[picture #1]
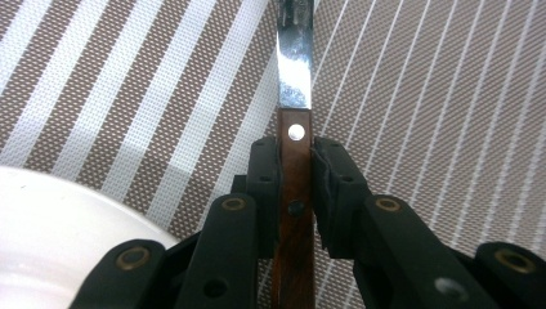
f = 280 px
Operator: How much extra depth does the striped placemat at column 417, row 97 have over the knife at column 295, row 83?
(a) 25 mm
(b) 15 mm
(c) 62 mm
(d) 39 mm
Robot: (d) 39 mm
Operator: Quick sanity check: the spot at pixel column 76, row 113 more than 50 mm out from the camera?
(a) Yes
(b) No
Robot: (a) Yes
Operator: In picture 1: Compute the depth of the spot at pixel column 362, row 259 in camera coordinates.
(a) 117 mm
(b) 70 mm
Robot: (b) 70 mm
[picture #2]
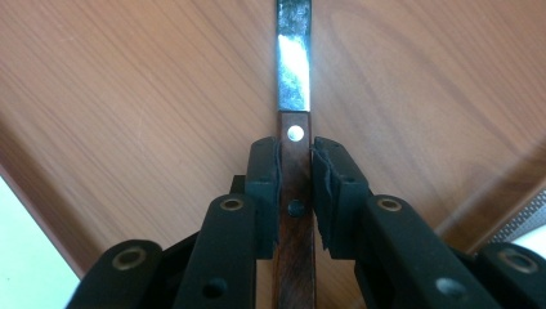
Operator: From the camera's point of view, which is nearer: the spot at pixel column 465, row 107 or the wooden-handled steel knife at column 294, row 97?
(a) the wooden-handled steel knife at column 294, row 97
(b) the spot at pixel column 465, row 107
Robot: (a) the wooden-handled steel knife at column 294, row 97
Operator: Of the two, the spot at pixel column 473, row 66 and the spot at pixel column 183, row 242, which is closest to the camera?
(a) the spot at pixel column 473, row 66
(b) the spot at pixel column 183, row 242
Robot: (b) the spot at pixel column 183, row 242
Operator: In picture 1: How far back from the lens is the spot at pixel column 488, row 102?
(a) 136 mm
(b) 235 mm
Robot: (a) 136 mm
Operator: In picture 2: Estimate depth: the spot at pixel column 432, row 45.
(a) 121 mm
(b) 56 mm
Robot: (a) 121 mm
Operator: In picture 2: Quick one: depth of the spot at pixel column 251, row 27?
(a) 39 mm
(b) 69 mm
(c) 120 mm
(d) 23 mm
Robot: (c) 120 mm
